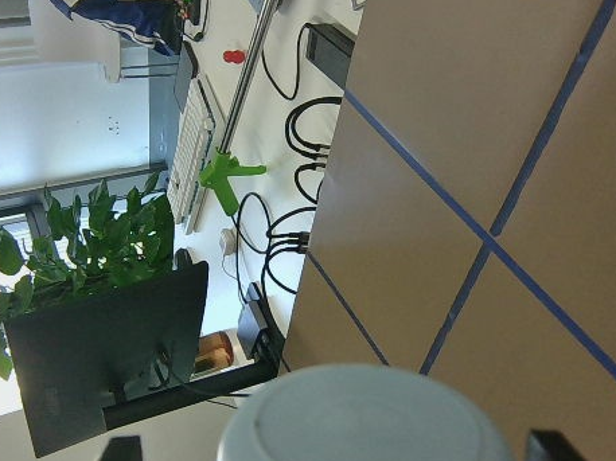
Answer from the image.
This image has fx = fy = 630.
At what distance from the camera does the spot at pixel (533,47) appear?
A) 44.4 centimetres B) 394.3 centimetres C) 91.9 centimetres D) 190.4 centimetres
A
Along the viewing direction, how far away is the spot at pixel (530,386)?
A) 52.2 centimetres B) 29.6 centimetres
A
How far is the spot at pixel (525,105) from me, looking through this camera?
A) 104.6 centimetres B) 69.4 centimetres C) 46.1 centimetres D) 30.6 centimetres
C
Is the spot at pixel (392,446) less than 6 centimetres from the camera?
A) Yes B) No
B
How far is the spot at pixel (514,325) from where the picture was taken?
A) 34.6 centimetres B) 52.2 centimetres
B
Based on this photo, what's the distance between the spot at pixel (514,325) and the spot at pixel (533,47)?
A) 101.3 centimetres B) 22.1 centimetres C) 47.4 centimetres
B
What's the depth of the spot at pixel (527,282) in this frame?
A) 149.0 centimetres B) 86.1 centimetres C) 49.7 centimetres
C
Please compute the straight-line distance between the spot at pixel (525,105) and the spot at pixel (527,282).
A) 53.5 centimetres B) 34.1 centimetres C) 21.7 centimetres D) 13.8 centimetres
D
